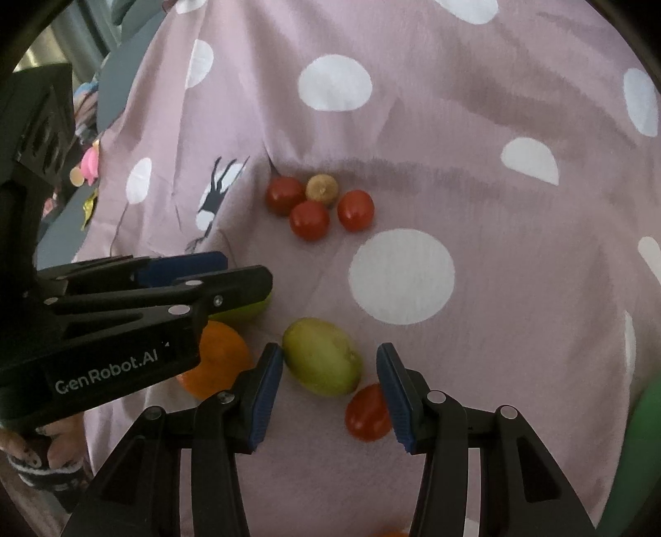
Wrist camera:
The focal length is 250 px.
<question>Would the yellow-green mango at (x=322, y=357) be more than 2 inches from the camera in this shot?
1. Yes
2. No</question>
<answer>1</answer>
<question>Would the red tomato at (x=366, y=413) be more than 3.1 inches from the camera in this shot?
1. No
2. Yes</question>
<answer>2</answer>
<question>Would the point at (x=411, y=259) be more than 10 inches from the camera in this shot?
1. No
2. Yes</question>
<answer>1</answer>
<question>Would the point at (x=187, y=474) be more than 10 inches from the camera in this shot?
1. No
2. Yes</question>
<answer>1</answer>
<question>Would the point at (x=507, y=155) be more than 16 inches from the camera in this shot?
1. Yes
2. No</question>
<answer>2</answer>
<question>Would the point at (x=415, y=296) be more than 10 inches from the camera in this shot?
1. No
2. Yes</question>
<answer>1</answer>
